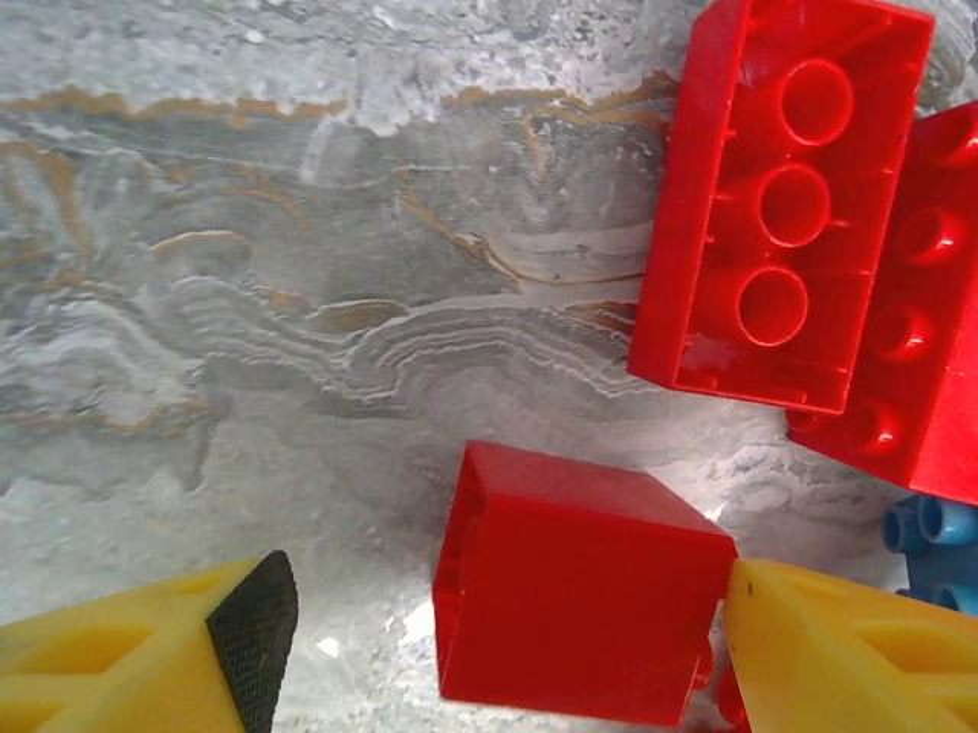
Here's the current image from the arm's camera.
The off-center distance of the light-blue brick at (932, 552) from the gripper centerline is 3.1 inches to the right.
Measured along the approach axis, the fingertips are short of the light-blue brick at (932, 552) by 0.6 inches.
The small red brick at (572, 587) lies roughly 0.5 inches from the fingertips.
